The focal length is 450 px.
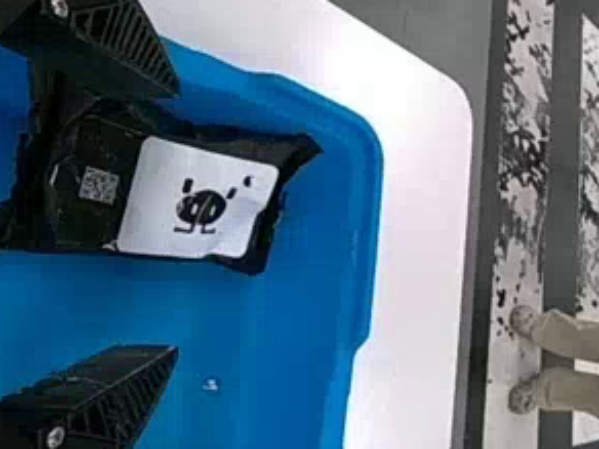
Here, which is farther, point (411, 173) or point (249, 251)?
point (411, 173)

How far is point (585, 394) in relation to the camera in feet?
5.123

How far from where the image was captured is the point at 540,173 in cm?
193.9

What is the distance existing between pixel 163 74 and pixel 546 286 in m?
2.128

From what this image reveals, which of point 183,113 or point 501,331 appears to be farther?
point 501,331

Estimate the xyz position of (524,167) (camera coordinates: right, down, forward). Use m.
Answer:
(0.986, -0.253, 1.859)

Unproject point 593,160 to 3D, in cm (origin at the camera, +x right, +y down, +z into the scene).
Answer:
(159.8, -34.6, 226.0)

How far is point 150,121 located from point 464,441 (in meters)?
1.697

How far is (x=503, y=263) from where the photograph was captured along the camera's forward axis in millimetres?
1728

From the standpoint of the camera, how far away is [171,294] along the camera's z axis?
249 mm

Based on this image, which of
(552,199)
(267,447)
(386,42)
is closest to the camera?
(267,447)

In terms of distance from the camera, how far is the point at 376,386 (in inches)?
12.80

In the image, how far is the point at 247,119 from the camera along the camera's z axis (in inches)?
8.72

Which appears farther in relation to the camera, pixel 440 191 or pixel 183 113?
pixel 440 191

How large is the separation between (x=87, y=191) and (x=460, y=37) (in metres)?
1.813

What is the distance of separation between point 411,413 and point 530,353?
1.750m

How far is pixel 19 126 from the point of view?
0.211 meters

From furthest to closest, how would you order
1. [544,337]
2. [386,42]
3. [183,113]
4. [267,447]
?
[544,337]
[386,42]
[267,447]
[183,113]

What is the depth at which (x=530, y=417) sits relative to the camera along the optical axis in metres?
1.775

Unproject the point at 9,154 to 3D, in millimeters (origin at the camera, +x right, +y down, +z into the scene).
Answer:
(-129, -31, 209)

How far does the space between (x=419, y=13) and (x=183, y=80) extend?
5.288 ft

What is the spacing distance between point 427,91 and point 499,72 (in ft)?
5.548

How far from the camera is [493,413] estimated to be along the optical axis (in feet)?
5.363
